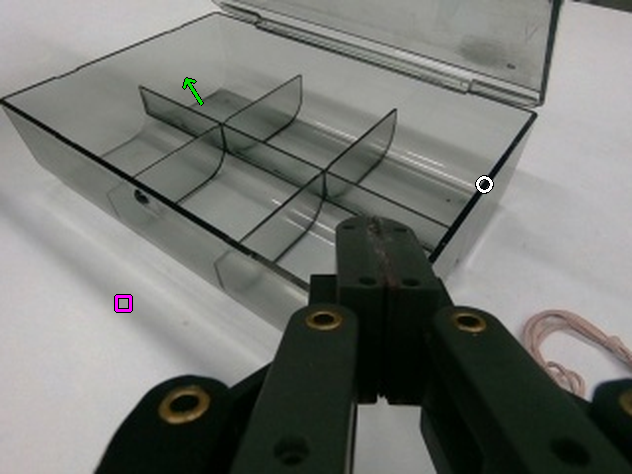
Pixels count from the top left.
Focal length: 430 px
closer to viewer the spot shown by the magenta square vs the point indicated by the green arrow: the spot shown by the magenta square
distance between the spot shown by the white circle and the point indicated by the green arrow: 18.3 cm
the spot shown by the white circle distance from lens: 13.6 cm
